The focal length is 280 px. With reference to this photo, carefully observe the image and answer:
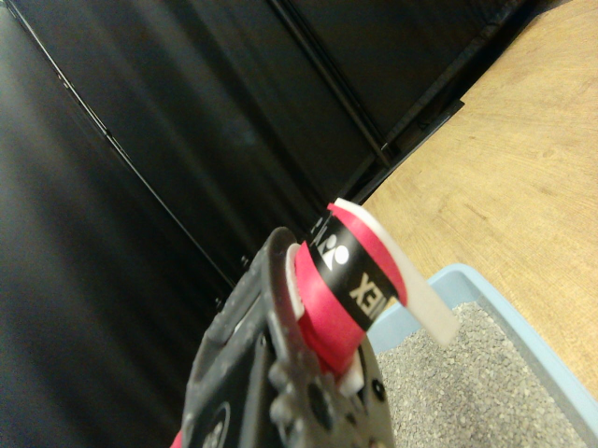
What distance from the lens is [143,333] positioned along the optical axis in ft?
1.87

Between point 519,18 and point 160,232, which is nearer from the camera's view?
point 519,18

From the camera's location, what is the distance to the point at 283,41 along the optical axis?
1.657 feet

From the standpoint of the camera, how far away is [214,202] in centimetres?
62.0

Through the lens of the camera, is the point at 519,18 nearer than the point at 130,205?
Yes

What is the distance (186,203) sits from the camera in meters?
0.63

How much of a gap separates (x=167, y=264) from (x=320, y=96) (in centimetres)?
48.3

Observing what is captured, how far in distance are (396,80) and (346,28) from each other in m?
0.13

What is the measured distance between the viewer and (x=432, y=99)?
51.5cm

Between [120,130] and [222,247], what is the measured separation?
35.8 centimetres

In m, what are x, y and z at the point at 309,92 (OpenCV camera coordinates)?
(0.047, -0.210, 0.530)

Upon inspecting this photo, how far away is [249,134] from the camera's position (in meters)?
0.58

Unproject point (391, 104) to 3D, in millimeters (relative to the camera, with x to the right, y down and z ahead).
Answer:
(203, -187, 526)

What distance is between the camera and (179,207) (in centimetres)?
63.0

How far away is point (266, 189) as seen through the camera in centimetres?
60.1

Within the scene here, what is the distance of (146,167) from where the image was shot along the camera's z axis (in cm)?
62.8

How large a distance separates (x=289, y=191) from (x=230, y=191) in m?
0.13

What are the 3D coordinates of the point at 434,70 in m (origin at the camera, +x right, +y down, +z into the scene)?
(0.272, -0.239, 0.501)

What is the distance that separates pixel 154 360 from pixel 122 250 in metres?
0.24

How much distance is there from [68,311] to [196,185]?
358mm
